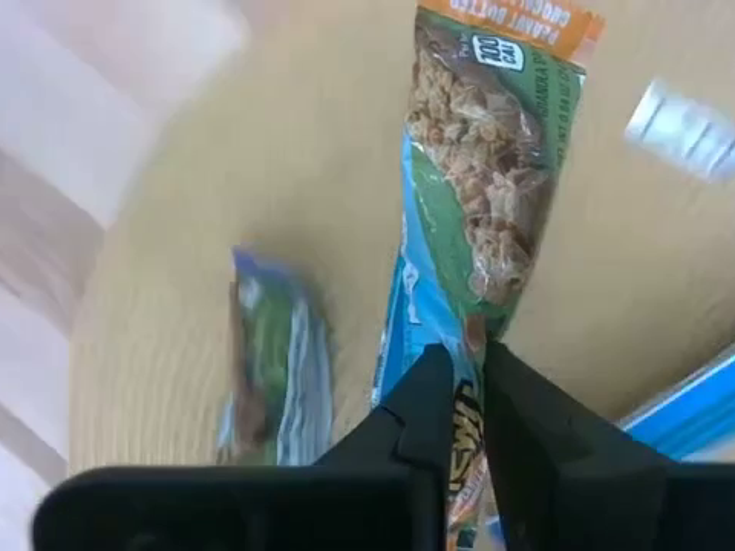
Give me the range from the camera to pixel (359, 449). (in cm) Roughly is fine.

6 cm

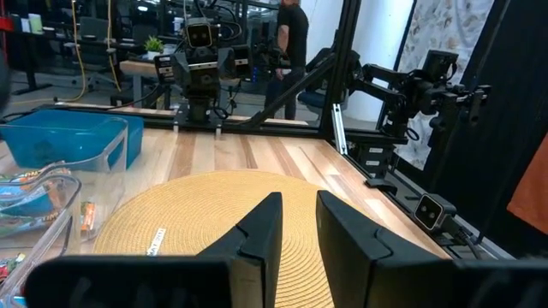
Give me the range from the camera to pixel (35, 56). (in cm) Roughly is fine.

351 cm

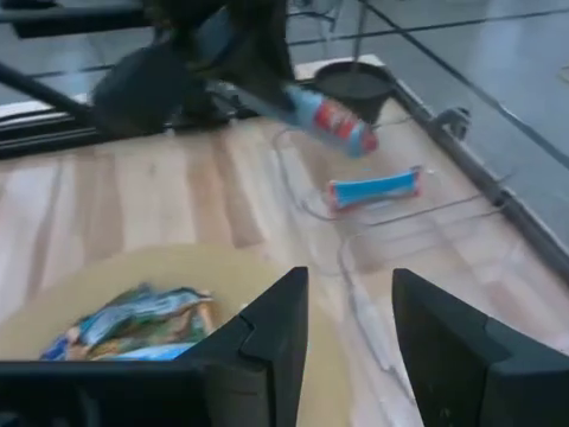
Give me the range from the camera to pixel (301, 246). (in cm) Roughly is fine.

48 cm

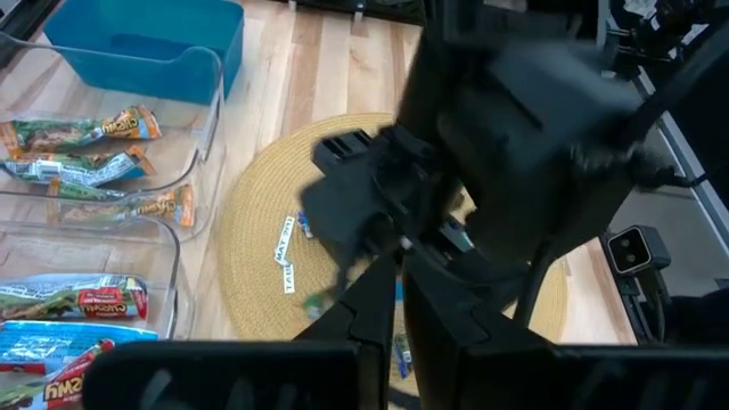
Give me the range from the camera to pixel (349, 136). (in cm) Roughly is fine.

30 cm

